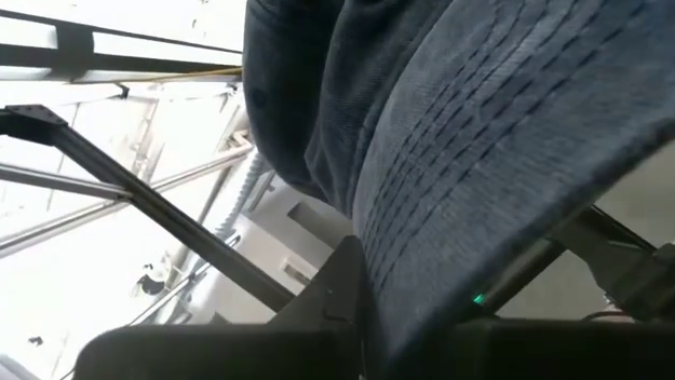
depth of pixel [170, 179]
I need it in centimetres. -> From the viewpoint of this photo, pixel [170, 179] is 355 centimeters away.
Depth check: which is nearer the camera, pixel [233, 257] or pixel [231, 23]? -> Between pixel [233, 257] and pixel [231, 23], the one closer to the camera is pixel [233, 257].
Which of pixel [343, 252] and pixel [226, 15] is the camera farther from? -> Of pixel [343, 252] and pixel [226, 15], the one with the larger depth is pixel [226, 15].
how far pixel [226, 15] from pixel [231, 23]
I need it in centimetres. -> The distance of pixel [226, 15] from pixel [231, 23] is about 13 centimeters.
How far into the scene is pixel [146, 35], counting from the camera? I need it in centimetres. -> The camera's distance to pixel [146, 35] comes out to 143 centimeters.
